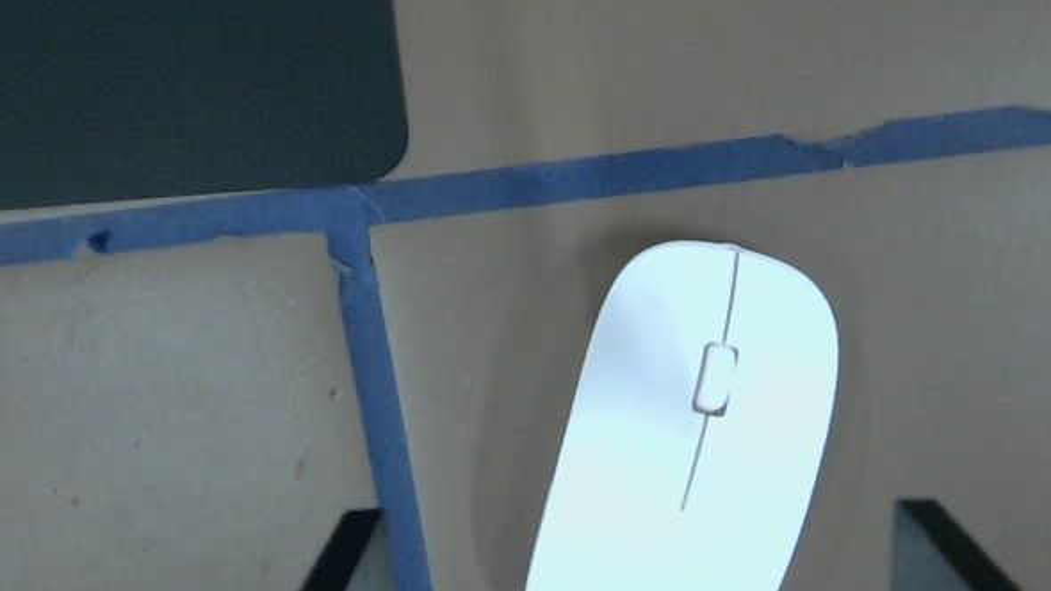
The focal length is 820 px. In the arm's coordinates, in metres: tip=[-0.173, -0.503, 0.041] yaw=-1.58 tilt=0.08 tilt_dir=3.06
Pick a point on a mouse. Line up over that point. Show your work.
Mouse: pixel (695, 437)
Going straight down, the gripper lands at: (628, 461)
Error right in the picture ≈ 0.015 m
Error up in the picture ≈ 0.005 m
Picture right, in the arm's axes = (cos(yaw), sin(yaw)) = (cos(-1.58), sin(-1.58)) = (-0.009, -1.000)
Picture up, in the arm's axes = (-sin(yaw), cos(yaw)) = (1.000, -0.009)
Move = error right × picture right + error up × picture up = 0.015 × (-0.009, -1.000) + 0.005 × (1.000, -0.009) = (0.005, -0.015) m
Goal = tip + move = (-0.173, -0.503) + (0.005, -0.015) = (-0.168, -0.518) m
Length of the move = √(0.005² + (-0.015)²) = 0.016 m
Lined up to begin with (within 0.02 m)? 0.016 < 0.02, so yes
